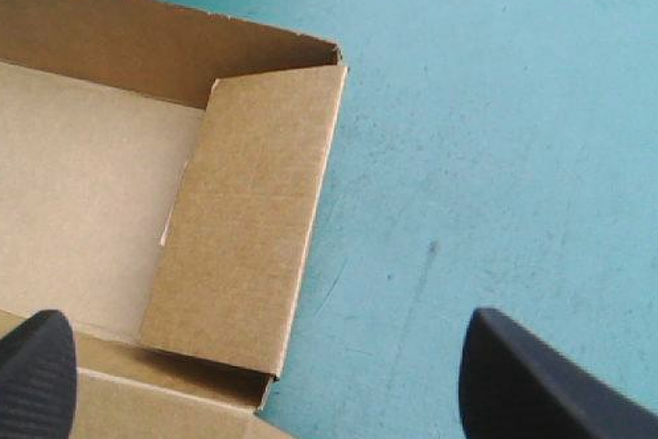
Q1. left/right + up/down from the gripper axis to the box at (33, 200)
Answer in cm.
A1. 15.5 left, then 9.6 down

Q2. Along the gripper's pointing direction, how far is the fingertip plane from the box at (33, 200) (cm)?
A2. 31.0

